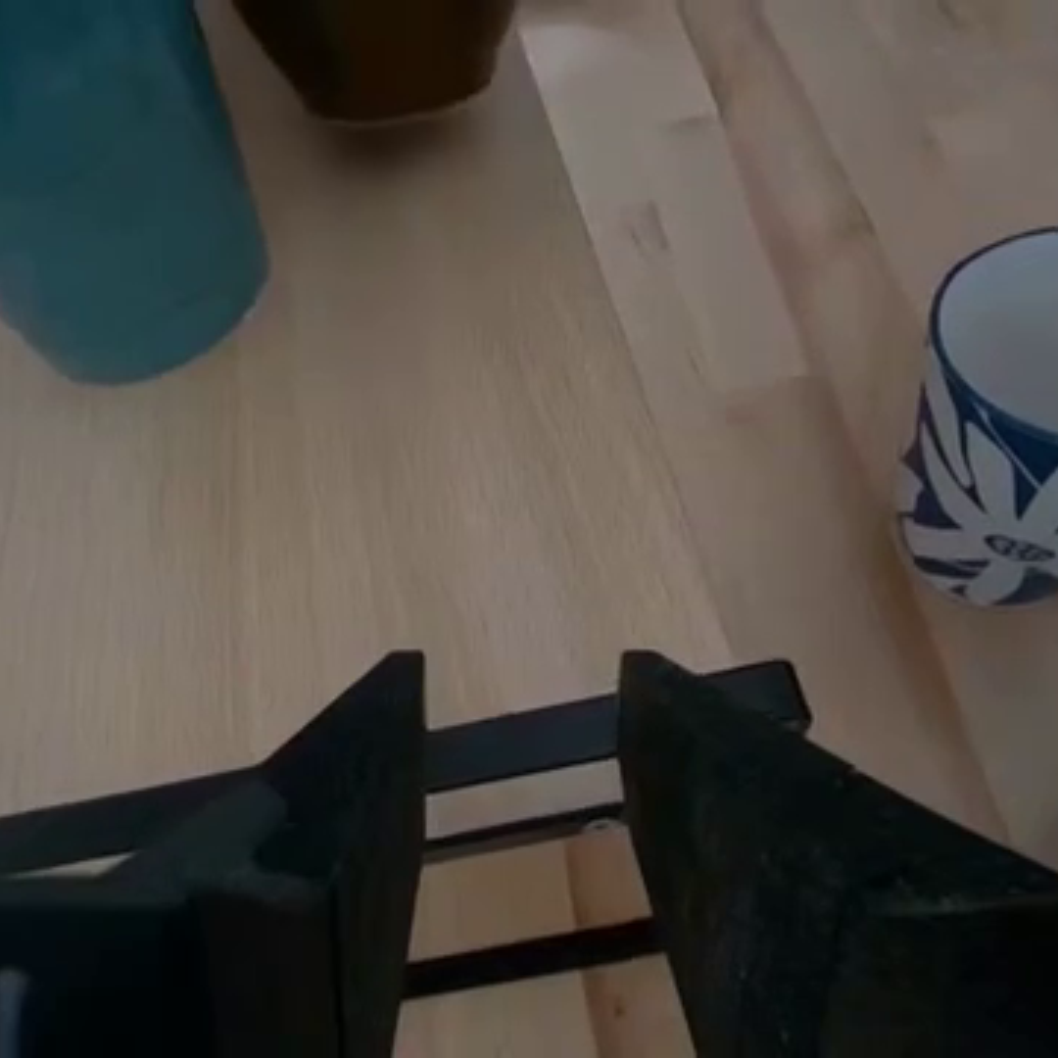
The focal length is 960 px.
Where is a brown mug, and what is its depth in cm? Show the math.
Location: (389, 60)
Edges: (274, 61), (495, 61)
Size in the image = 495 - 274 = 221 px
True size ~ 6.2 cm
Depth = focal length * true size / size in the image = 960 * 6.2 / 221 = 26.9 cm
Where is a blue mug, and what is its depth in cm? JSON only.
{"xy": [22, 116], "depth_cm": 19.3}
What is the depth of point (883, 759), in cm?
31.8
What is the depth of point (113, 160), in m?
0.211
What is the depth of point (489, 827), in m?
0.161
